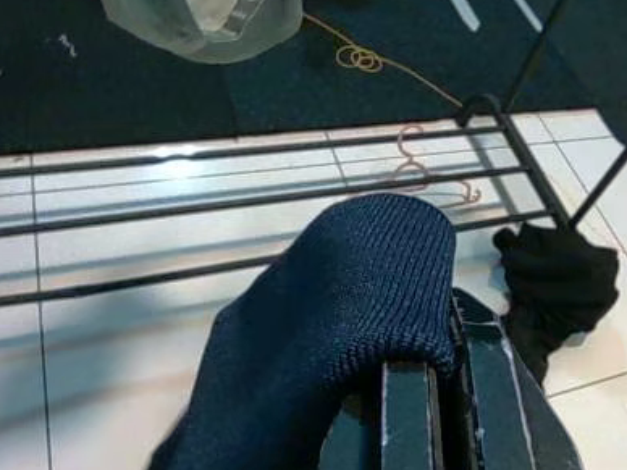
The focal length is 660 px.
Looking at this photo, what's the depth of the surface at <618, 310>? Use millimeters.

1165

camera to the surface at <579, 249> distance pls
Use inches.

41.5

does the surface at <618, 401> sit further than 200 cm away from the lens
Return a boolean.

False

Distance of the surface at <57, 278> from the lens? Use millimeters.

996

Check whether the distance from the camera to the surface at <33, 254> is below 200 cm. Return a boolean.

True

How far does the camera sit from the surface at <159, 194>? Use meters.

1.106

